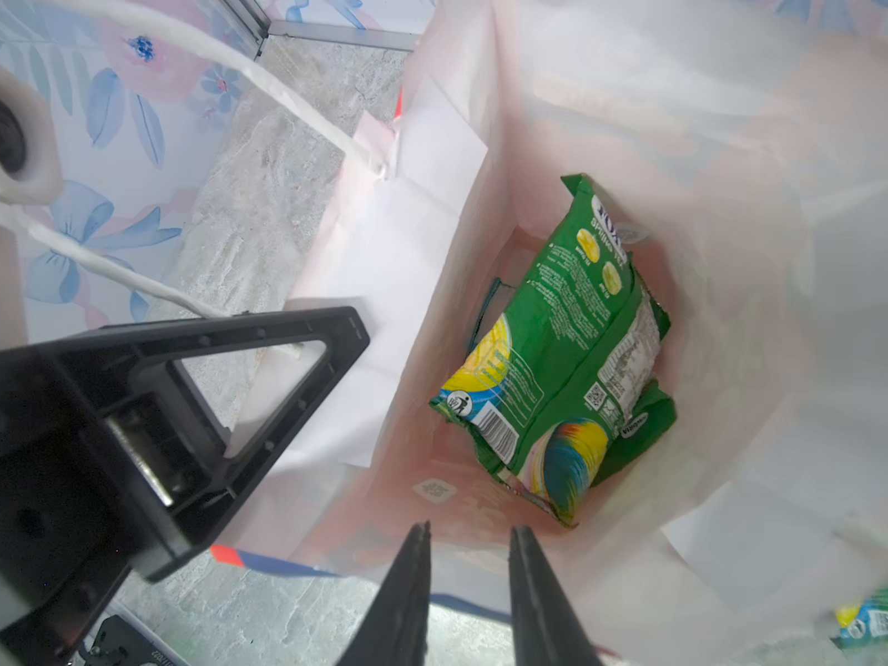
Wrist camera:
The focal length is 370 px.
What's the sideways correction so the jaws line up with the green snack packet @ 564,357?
right by 5.4 centimetres
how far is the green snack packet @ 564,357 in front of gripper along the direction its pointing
about 11.3 centimetres
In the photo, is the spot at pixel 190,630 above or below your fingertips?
below
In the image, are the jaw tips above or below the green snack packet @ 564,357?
below
